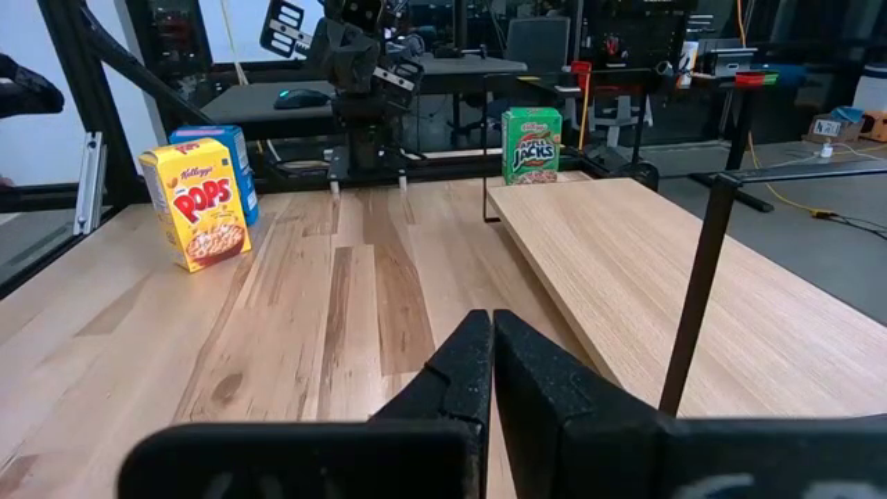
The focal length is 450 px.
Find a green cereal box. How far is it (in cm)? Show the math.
Position in the image: (531, 124)
Edge pixels: (503, 146), (559, 146)
Size in the image = 559 - 503 = 56 px
Actual size: about 7.8 cm
Depth = focal length * actual size / size in the image = 450 * 7.8 / 56 = 62.7 cm
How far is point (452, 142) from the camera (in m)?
4.175
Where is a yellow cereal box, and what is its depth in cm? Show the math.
Position in the image: (189, 171)
Edge pixels: (180, 143), (215, 261)
Size in the image = sqrt((215 - 180)^2 + (261 - 143)^2) = 123 px
Actual size: about 12.8 cm
Depth = focal length * actual size / size in the image = 450 * 12.8 / 123 = 46.8 cm
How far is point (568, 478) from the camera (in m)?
0.056
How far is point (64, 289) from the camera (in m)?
0.454
